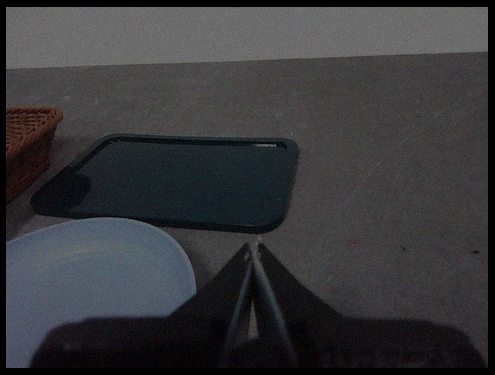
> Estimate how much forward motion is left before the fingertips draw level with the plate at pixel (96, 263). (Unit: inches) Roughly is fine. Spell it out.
Five inches.
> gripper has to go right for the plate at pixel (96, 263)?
Nope.
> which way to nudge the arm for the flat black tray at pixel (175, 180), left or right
Left.
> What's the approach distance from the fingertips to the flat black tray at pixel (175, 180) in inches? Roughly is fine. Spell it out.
Nine inches.
